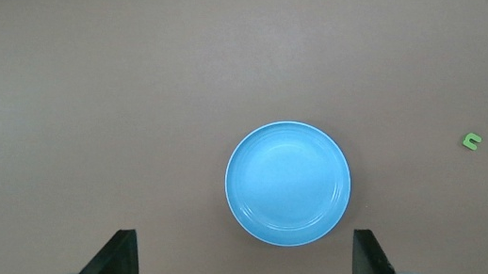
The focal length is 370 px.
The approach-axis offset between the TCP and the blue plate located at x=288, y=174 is 0.420 m.
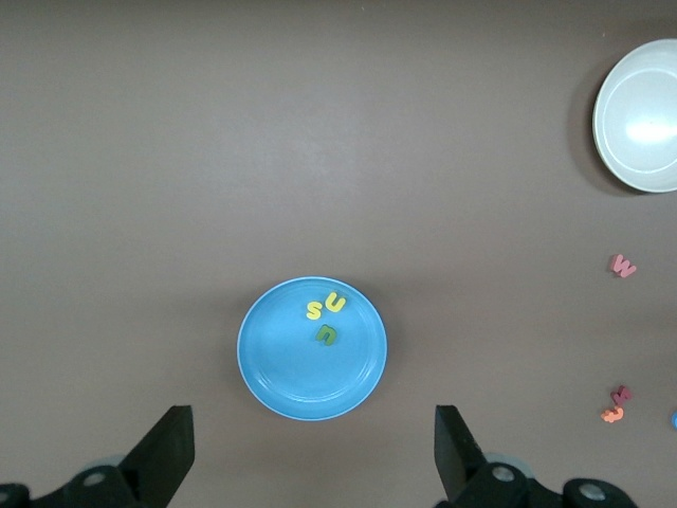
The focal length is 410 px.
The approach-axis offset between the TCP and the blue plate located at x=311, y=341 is 0.389 m.
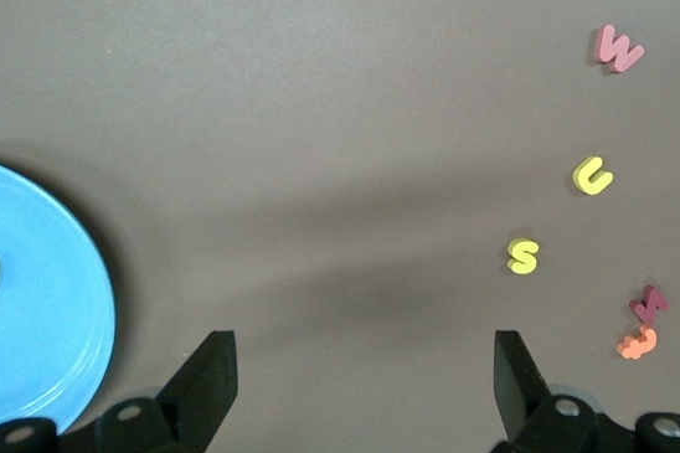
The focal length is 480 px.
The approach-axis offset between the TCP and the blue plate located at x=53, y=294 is 0.126 m.
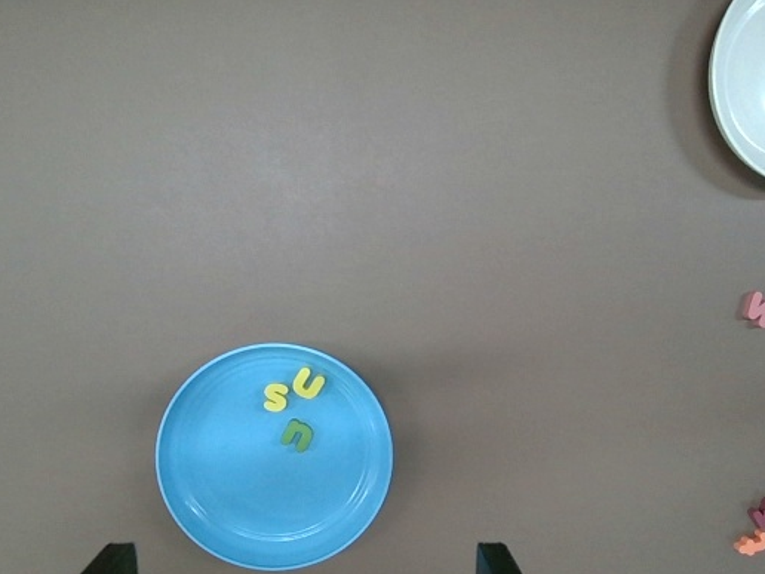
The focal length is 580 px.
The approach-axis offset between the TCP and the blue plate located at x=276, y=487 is 0.331 m.
